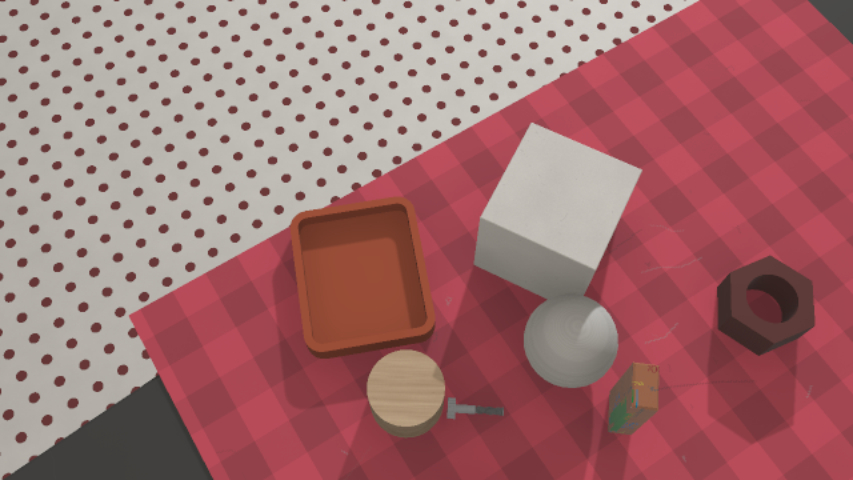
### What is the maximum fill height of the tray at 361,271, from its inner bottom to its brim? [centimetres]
0.8

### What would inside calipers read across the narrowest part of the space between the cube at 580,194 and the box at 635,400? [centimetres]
4.2

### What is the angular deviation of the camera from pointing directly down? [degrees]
24

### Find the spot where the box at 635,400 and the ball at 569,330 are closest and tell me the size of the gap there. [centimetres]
0.6

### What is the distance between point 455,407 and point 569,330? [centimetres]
6.5

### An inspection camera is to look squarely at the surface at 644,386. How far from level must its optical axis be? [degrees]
90

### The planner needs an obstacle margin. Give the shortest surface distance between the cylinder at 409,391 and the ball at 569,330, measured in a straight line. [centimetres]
4.0

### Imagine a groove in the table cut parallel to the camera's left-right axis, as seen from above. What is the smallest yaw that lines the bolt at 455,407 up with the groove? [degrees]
4

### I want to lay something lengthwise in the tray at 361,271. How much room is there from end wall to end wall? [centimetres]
6.6

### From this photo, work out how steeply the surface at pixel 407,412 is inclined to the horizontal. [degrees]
0

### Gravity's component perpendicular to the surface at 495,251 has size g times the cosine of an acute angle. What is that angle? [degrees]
90

